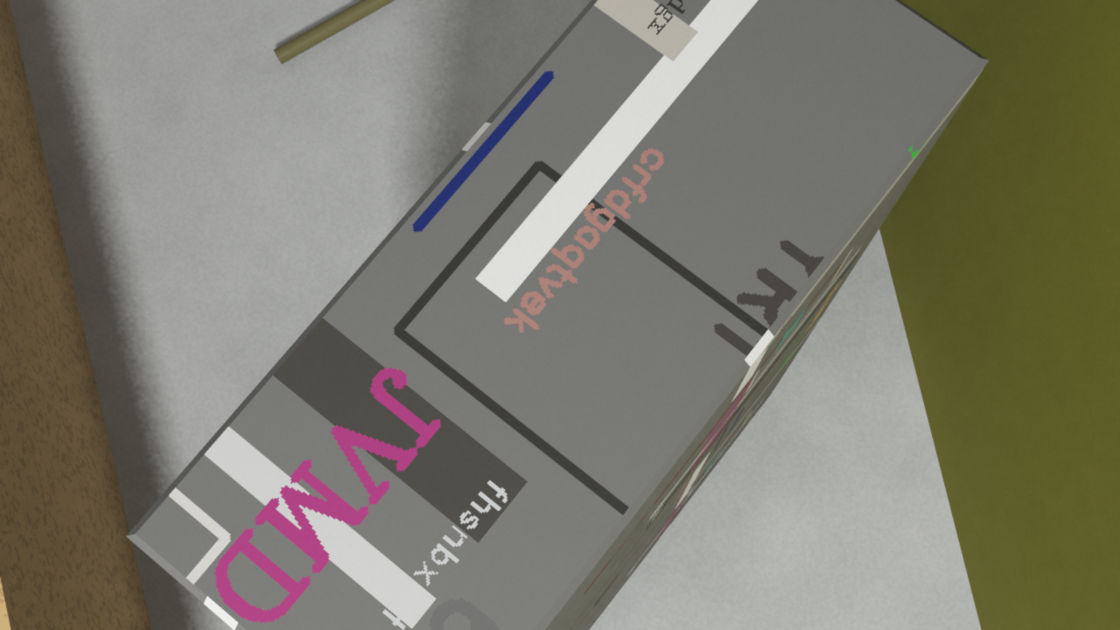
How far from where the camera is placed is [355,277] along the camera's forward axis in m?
0.131

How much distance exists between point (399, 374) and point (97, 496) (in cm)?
17.6

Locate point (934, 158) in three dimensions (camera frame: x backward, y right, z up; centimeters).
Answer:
(-26.3, 7.3, 3.0)

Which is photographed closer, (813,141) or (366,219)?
(813,141)

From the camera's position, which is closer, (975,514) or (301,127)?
(975,514)

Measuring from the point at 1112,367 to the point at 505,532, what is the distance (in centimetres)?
11.5

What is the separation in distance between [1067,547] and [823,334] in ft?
0.286

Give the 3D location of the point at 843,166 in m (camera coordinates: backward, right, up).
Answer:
(-0.133, 0.028, 0.015)

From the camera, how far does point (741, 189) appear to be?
0.436 ft

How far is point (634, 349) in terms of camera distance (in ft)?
0.423

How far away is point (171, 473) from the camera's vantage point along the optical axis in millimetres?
299

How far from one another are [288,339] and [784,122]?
0.193 m

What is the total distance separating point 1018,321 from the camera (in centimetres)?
23.4

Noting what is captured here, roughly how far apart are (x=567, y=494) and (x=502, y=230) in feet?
0.087

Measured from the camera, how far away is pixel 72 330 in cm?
29.9

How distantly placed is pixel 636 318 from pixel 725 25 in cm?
3.2

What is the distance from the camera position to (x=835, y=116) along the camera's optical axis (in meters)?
0.135

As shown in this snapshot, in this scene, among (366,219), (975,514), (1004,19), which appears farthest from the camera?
(366,219)

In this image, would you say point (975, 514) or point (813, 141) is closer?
point (813, 141)

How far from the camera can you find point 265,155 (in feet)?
1.045

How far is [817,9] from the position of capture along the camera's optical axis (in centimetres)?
13.8

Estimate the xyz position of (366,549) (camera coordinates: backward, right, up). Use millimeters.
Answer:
(-124, -18, -22)

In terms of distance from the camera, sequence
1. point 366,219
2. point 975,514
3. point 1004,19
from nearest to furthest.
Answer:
point 1004,19
point 975,514
point 366,219
